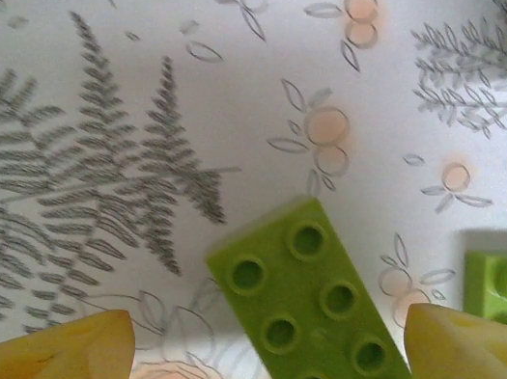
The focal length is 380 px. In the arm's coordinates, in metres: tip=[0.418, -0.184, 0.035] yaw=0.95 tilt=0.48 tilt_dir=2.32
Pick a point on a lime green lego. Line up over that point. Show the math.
Lime green lego: at (290, 282)
Spot straight below the gripper: (269, 326)
Gap right in the picture ≈ 0.005 m
Gap up in the picture ≈ 0.011 m
Picture right, in the arm's axes = (cos(yaw), sin(yaw)) = (cos(0.95), sin(0.95)) = (0.582, 0.813)
Picture up, in the arm's axes = (-sin(yaw), cos(yaw)) = (-0.813, 0.582)
Move = gap right · picture right + gap up · picture up = 0.005 · (0.582, 0.813) + 0.011 · (-0.813, 0.582) = (-0.006, 0.010) m
Goal = tip + move = (0.418, -0.184) + (-0.006, 0.010) = (0.412, -0.174) m
Length of the move = √((-0.006)² + 0.010²) = 0.012 m
Already lined up (within 0.02 m)? 0.012 < 0.02, so yes
